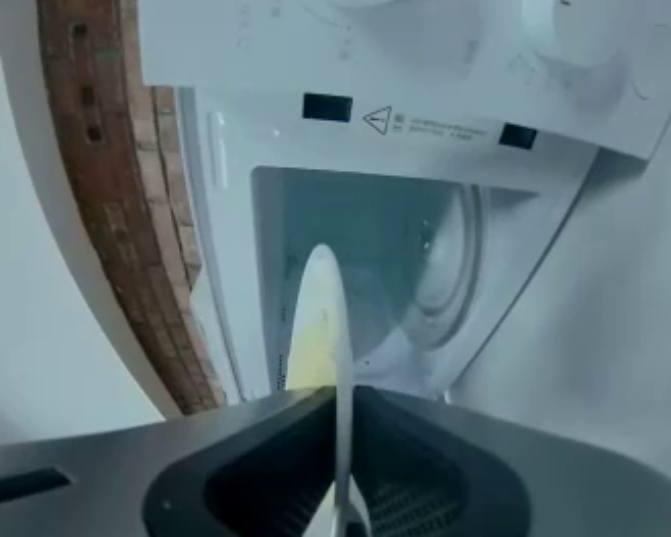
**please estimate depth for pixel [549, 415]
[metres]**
0.204 m, roughly.

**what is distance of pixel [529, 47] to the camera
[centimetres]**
The depth is 8.5 cm.

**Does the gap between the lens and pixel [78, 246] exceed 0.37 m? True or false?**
True

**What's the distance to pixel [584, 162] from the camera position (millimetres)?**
The depth is 149 mm.

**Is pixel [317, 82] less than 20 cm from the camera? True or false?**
True

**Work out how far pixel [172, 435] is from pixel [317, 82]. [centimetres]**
Looks like 11.4 cm.

